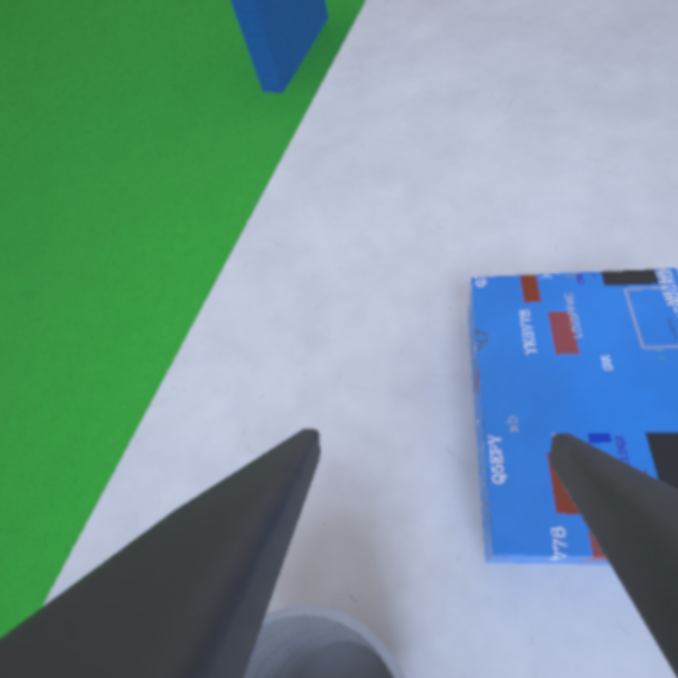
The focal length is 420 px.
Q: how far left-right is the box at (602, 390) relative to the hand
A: 9.6 centimetres to the right
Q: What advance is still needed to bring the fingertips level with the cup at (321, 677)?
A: 4.5 centimetres
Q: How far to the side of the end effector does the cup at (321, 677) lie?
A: 4.8 centimetres to the left
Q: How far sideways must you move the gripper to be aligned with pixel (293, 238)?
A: 10.3 centimetres to the left
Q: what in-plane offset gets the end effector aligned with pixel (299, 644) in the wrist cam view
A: 5.5 centimetres to the left, 11.9 centimetres down
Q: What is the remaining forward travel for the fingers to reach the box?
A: 10.4 centimetres
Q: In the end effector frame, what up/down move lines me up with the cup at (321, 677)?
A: 14.8 centimetres down
